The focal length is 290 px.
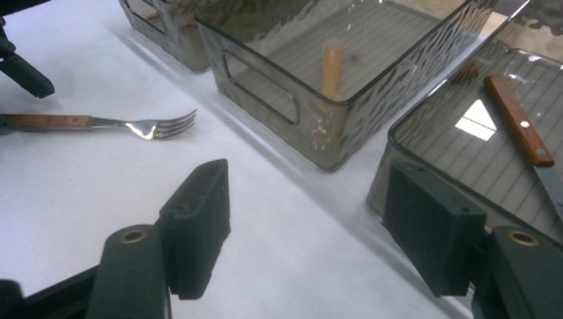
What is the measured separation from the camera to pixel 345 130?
0.193 meters

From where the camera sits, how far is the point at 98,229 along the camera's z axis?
0.213m

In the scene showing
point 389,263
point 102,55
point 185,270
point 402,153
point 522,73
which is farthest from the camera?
point 102,55

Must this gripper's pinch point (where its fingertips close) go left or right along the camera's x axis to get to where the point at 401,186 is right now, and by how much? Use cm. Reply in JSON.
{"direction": "right", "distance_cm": 2.9}

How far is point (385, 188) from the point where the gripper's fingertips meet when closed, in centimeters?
9.2

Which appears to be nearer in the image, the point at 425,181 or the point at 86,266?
the point at 425,181

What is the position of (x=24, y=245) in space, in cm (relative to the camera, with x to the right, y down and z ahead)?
(-18.6, 6.2, 20.8)

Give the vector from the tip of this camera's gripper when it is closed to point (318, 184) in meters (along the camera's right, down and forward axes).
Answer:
(0.020, 0.013, 0.113)

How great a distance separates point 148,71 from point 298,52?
0.166 m

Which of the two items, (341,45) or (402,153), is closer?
(402,153)

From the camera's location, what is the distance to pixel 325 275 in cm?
18.7

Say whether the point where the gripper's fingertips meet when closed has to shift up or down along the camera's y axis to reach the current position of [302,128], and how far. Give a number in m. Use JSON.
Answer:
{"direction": "up", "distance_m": 0.029}

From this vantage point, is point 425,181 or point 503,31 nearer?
point 425,181

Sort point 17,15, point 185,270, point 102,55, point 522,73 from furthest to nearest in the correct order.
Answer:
point 17,15
point 102,55
point 522,73
point 185,270

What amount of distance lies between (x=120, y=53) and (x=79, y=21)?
0.353 feet

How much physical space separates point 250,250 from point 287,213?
37 mm

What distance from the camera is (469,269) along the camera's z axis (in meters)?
0.071

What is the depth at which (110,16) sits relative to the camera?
38.4cm

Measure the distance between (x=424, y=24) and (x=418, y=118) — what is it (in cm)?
22.3

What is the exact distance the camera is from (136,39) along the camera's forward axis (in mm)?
352

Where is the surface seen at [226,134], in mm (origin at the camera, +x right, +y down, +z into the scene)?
(-49, -22, 258)

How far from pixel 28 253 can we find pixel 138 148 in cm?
10.7

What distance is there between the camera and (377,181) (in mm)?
184

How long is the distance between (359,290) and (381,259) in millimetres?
26

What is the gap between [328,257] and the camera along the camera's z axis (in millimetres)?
194

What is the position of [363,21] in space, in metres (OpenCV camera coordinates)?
(0.098, -0.165, 0.344)

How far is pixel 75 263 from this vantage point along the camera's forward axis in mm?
199
